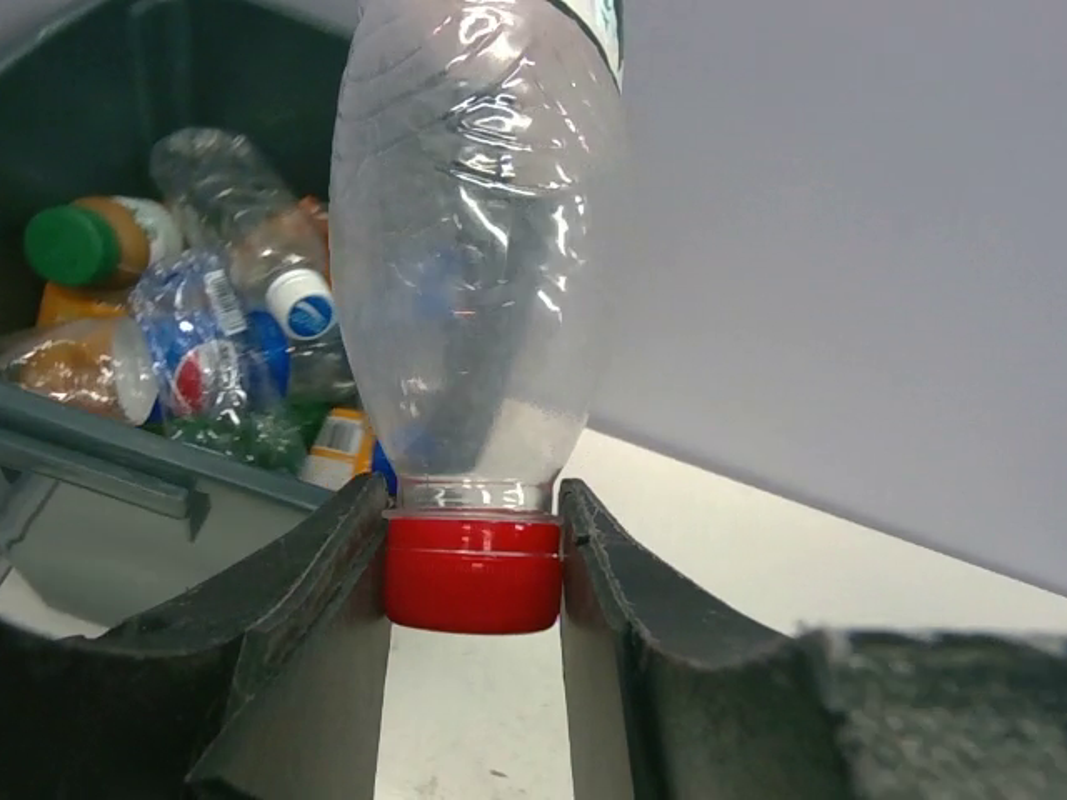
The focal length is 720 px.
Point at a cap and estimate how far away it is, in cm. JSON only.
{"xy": [469, 567], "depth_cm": 11.5}
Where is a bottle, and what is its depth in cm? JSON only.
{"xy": [479, 124], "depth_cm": 11.5}
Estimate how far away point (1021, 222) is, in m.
0.498
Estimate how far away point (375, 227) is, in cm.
12.0
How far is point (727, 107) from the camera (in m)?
0.478
